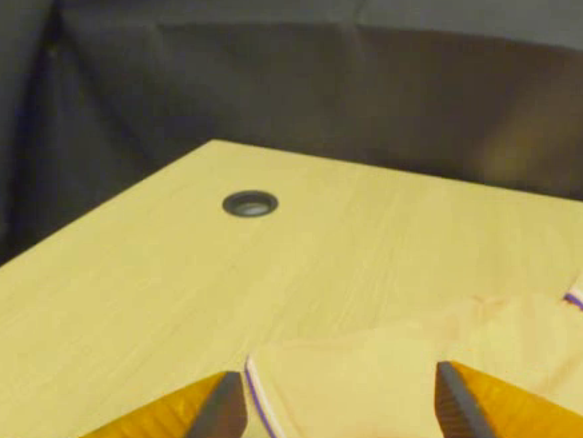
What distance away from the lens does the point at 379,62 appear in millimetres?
472

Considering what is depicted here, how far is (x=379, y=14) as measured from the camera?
1.448 ft

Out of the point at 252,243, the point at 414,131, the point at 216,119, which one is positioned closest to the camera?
the point at 252,243

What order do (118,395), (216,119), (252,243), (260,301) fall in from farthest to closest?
(216,119)
(252,243)
(260,301)
(118,395)

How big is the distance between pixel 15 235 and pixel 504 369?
35.68 inches

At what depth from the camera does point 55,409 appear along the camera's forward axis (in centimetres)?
19.0

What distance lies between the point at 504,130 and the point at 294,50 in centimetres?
29.1

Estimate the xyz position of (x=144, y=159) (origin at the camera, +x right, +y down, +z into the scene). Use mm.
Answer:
(-267, -117, 733)

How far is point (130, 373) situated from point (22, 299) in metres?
0.121

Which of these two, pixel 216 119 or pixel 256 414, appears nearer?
pixel 256 414

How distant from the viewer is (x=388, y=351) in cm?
24.2

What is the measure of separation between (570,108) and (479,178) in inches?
6.00

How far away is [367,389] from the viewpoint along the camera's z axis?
0.216 meters

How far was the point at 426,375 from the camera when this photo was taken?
0.222 m

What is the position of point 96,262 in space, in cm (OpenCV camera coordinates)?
(-15.8, 4.2, 32.0)

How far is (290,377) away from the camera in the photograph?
22.5 cm

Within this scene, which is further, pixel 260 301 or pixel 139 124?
pixel 139 124

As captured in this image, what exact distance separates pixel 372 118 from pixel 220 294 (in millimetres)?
336

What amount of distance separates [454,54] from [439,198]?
191 millimetres

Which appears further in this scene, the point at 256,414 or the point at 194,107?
the point at 194,107

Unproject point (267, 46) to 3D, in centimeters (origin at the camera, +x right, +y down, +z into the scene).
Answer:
(-3.6, -26.0, 52.6)

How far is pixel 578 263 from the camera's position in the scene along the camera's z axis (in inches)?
12.20

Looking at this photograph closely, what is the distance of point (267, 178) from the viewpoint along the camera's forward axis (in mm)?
482
